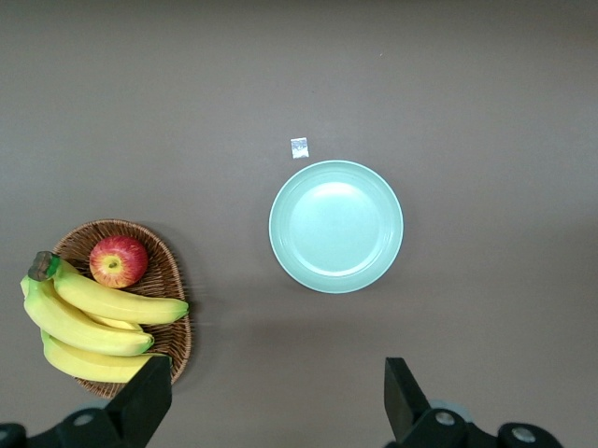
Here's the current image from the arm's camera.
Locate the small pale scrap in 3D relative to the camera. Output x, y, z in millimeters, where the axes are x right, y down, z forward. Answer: [-2, -120, 551]
